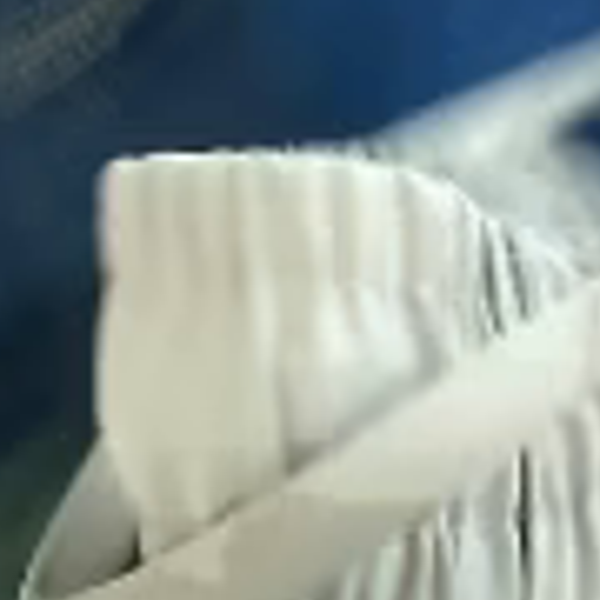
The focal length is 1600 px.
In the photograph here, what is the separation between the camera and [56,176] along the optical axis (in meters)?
0.249

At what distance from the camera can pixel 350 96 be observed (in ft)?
0.831

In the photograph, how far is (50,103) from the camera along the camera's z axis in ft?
0.816

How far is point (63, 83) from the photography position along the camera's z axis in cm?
24.9

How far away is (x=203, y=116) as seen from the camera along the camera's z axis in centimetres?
25.0

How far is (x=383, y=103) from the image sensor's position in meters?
0.255

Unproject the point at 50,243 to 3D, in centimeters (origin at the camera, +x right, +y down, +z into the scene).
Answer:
(-3.9, -0.9, 25.0)

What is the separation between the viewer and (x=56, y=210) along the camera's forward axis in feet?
0.818

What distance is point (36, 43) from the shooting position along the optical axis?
0.816 feet

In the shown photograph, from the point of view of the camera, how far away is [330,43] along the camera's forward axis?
0.833 ft

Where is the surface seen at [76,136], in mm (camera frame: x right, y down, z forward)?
(-34, -25, 249)

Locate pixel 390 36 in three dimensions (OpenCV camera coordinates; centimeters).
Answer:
(1.4, -4.1, 25.6)
